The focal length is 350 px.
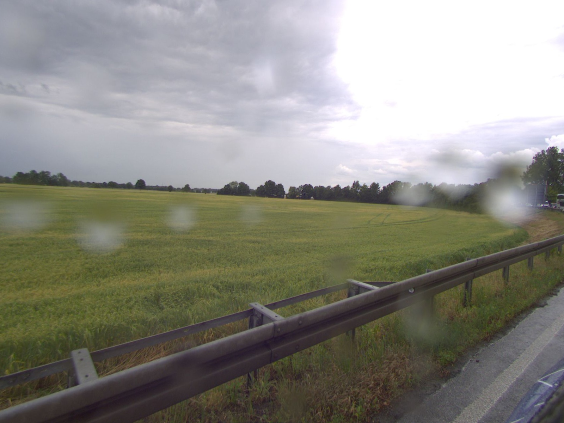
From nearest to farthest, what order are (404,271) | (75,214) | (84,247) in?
(404,271)
(84,247)
(75,214)

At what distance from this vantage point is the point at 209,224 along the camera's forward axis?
29.5m

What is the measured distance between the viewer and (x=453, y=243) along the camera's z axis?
22637 mm

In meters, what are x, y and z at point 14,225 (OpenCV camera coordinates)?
(-16.51, 0.84, 20.96)

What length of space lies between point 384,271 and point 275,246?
6692 mm

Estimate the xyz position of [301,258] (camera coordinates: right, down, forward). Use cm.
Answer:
(81, 188, 1475)

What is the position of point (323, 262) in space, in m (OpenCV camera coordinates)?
(1.61, 1.89, 13.67)

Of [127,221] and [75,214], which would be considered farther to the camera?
[75,214]

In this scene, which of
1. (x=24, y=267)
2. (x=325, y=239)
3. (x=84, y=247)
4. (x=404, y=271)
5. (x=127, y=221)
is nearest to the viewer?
(x=24, y=267)

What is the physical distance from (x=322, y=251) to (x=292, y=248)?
4.77 ft

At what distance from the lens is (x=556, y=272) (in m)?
8.09

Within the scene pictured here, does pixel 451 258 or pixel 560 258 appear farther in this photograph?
pixel 451 258

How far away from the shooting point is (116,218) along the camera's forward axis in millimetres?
30774

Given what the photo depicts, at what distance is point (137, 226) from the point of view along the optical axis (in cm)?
2494

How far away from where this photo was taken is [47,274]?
31.1 feet

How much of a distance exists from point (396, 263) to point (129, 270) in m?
9.09

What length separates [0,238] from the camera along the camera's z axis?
15511 millimetres

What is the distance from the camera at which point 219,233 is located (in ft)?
73.4

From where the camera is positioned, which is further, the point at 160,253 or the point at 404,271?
the point at 160,253

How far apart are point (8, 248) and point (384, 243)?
19.4m

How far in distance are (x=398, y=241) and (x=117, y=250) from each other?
1696 cm

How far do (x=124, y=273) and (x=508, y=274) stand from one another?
9.71 meters

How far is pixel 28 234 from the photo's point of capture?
17360mm
